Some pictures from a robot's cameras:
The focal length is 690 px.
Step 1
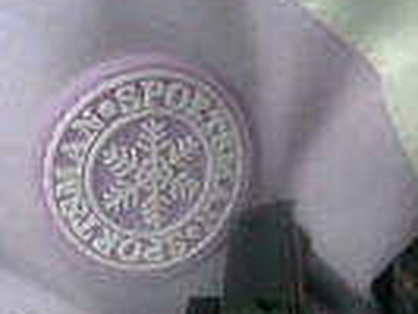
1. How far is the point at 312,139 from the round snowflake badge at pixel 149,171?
Around 2.2 cm.
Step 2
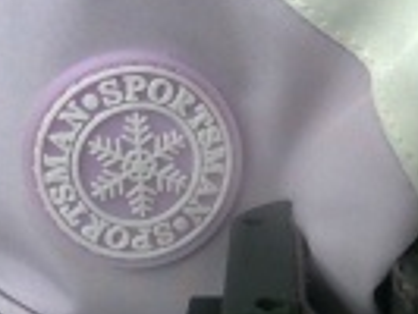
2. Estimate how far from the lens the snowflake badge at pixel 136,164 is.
The depth is 9.2 cm.
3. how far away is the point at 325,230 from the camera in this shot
9.2 cm.
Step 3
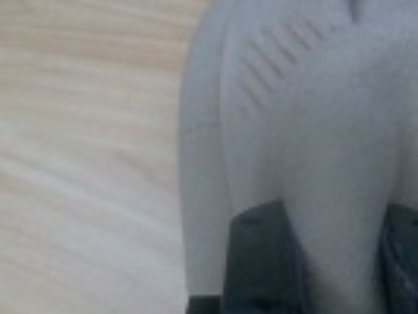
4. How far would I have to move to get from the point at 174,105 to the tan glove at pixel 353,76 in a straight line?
My estimate is 14.4 cm.
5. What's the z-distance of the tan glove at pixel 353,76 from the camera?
10.2 cm from the camera.
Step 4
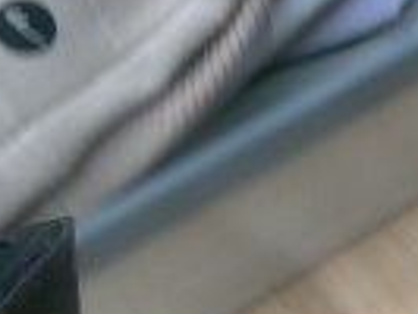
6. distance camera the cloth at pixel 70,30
Around 17.9 cm.
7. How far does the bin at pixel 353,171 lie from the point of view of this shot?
The camera is 20.0 cm from the bin at pixel 353,171.
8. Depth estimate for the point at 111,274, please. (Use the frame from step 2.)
I'd say 9.5 cm.
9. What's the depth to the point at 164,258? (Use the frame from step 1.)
The depth is 9.2 cm.
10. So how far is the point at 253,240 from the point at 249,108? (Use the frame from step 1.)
Approximately 1.7 cm.
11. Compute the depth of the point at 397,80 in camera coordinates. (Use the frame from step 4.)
That's 17.6 cm.
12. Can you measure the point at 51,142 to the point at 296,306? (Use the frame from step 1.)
3.7 cm
